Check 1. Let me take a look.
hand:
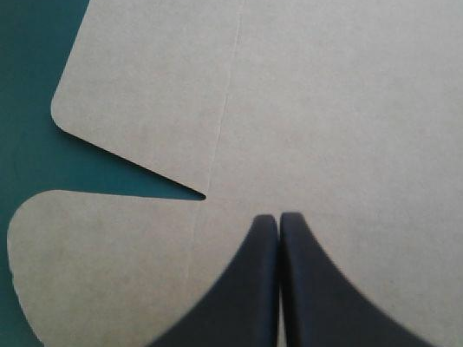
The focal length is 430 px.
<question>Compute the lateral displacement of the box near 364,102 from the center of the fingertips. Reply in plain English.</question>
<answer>Taken left-right from the claw, the box near 364,102 is located 2.1 inches right.</answer>
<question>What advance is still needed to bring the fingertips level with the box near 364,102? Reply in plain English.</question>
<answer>The approach-axis offset between the TCP and the box near 364,102 is 5.6 inches.</answer>
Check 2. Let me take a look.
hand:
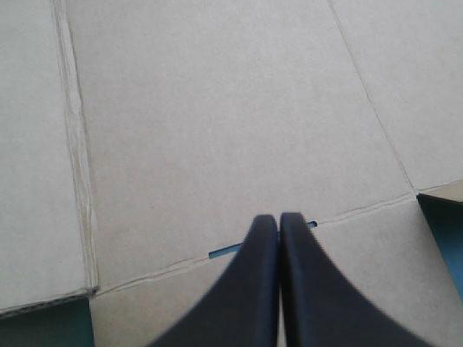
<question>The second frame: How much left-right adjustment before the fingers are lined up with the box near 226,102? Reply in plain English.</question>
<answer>The off-center distance of the box near 226,102 from the gripper centerline is 1.1 inches left.</answer>
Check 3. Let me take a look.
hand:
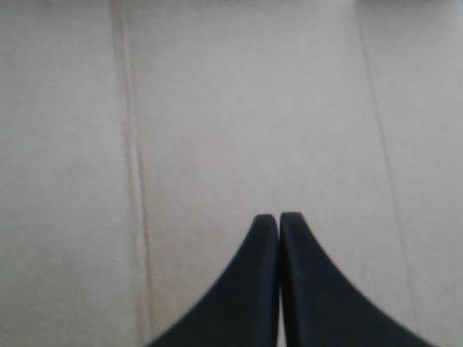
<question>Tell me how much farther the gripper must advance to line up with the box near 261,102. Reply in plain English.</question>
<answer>The approach-axis offset between the TCP and the box near 261,102 is 7.4 inches.</answer>
